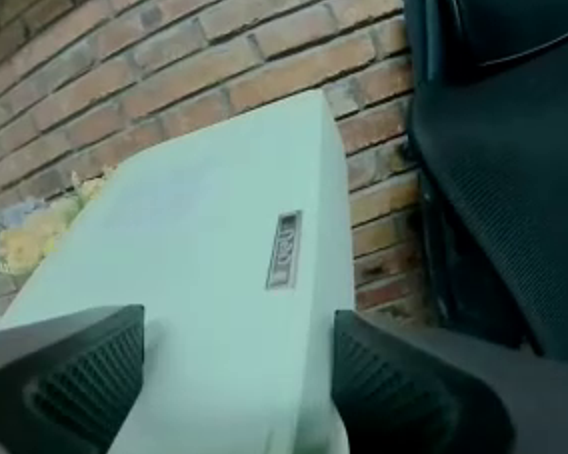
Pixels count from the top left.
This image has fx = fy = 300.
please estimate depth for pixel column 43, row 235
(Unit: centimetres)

27.8 centimetres, roughly.

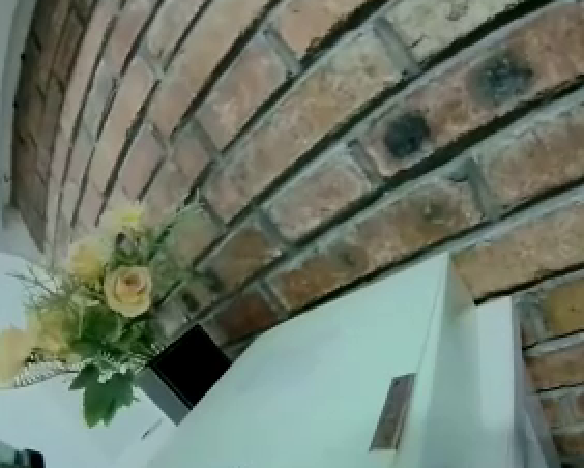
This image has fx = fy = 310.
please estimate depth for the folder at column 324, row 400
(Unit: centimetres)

10.9 centimetres, roughly.

